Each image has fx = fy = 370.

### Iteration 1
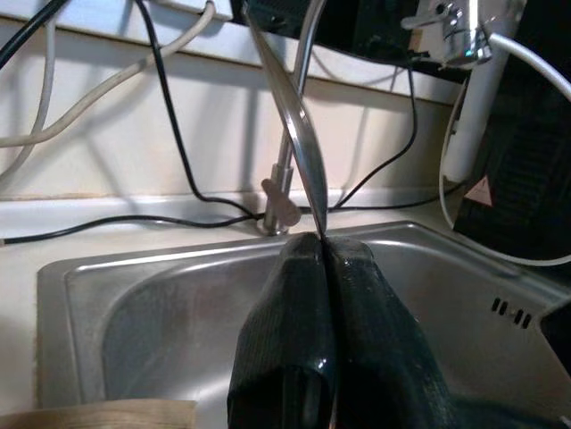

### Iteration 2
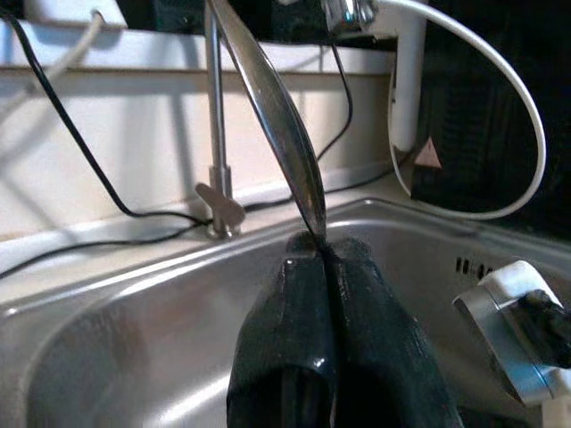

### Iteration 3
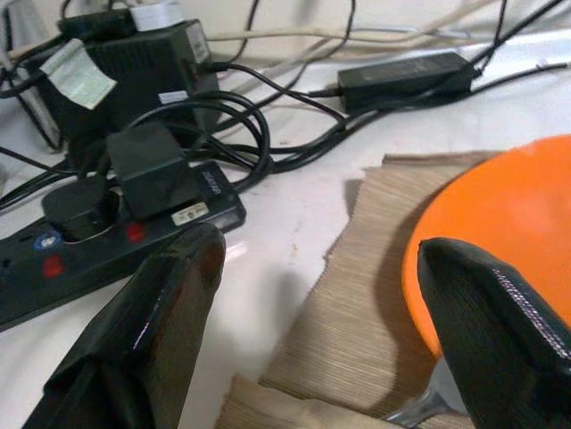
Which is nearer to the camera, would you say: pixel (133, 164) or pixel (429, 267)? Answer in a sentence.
Pixel (429, 267) is closer.

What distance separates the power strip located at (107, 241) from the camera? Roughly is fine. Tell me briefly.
Roughly 241 mm from the viewpoint.

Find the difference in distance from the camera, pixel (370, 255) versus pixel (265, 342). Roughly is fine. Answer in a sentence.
It's 29 mm deeper.

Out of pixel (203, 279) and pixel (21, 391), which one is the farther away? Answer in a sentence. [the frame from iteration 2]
Pixel (203, 279) is the farther one.

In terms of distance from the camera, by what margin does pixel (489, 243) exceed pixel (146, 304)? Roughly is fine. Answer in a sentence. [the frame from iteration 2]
It's 77 mm farther away.

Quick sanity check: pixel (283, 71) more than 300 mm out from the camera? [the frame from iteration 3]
Yes

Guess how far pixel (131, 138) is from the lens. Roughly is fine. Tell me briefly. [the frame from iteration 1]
Approximately 409 mm.

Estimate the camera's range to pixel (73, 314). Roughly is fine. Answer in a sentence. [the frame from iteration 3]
I'd say 230 mm.

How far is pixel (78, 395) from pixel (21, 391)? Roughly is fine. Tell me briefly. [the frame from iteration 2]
Somewhere around 70 mm.

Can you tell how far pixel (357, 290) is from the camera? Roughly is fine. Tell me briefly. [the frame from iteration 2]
Roughly 69 mm.

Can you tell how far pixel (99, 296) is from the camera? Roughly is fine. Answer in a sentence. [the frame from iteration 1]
I'd say 307 mm.

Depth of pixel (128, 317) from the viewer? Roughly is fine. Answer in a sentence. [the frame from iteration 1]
I'd say 312 mm.

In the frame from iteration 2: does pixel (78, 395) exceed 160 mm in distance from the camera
Yes

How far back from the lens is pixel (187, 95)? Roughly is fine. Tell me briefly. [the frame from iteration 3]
Maybe 361 mm.

